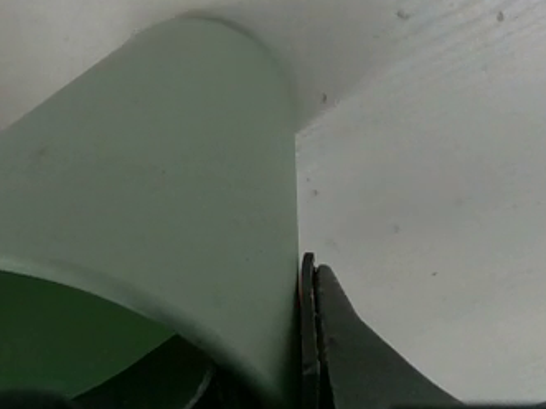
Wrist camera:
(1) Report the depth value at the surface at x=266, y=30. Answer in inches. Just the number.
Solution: 8.1
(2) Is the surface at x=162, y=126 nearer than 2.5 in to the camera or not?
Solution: no
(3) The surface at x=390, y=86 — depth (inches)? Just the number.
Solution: 8.2
